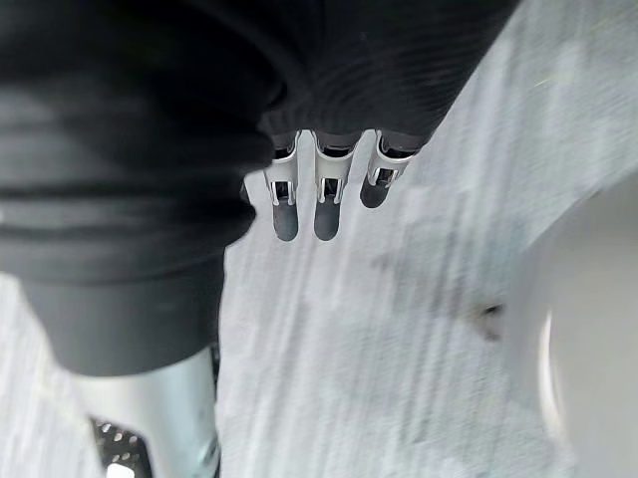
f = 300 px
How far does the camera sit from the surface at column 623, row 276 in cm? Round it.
20 centimeters, roughly.

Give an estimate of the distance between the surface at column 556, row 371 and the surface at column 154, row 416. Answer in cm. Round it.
roughly 30 centimeters

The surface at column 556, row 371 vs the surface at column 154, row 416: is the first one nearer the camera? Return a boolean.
false

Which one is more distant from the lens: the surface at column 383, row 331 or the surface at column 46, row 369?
The surface at column 46, row 369 is further.

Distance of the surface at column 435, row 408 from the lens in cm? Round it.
I'd estimate 49 centimeters.

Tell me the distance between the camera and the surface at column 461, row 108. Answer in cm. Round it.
54 centimeters.

